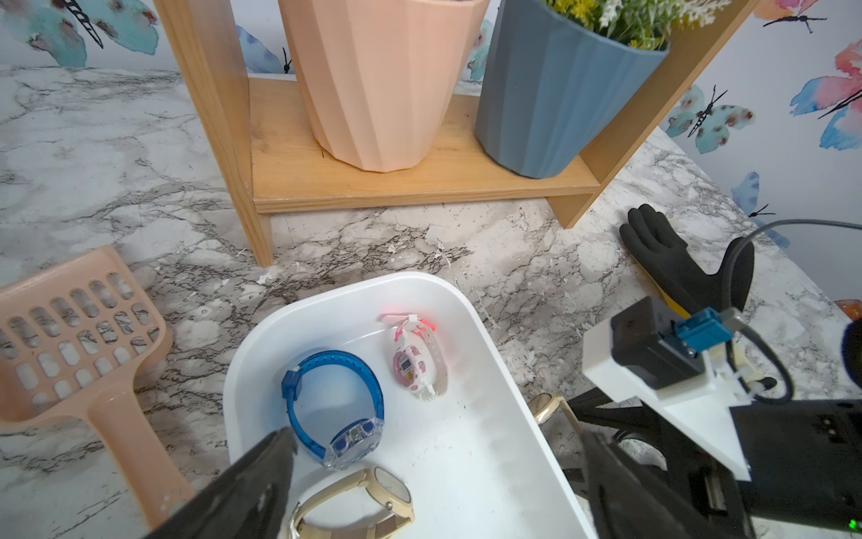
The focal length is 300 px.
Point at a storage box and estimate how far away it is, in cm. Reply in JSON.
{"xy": [465, 448], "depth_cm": 23.9}
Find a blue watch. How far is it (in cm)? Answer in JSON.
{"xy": [335, 400], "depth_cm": 23.0}
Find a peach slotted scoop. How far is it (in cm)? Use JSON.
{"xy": [79, 335], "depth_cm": 21.5}
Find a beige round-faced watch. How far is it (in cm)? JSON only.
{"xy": [551, 405], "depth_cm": 23.9}
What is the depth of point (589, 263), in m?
0.38
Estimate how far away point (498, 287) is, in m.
0.33
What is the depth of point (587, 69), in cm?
21.5
